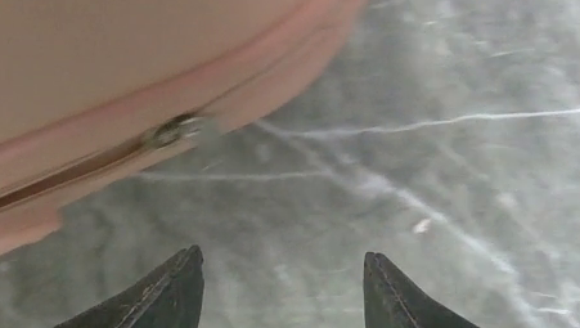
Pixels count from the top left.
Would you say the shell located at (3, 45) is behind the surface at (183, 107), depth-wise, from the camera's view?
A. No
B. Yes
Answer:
A
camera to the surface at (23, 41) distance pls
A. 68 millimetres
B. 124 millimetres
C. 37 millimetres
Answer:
B
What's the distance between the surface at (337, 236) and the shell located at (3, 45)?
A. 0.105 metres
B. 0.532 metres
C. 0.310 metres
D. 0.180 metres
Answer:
D
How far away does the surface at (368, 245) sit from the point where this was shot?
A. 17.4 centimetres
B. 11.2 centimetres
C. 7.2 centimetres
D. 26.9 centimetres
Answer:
D
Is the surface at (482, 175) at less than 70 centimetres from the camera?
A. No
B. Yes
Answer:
B
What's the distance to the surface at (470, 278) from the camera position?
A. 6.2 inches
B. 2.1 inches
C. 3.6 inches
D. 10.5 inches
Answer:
D
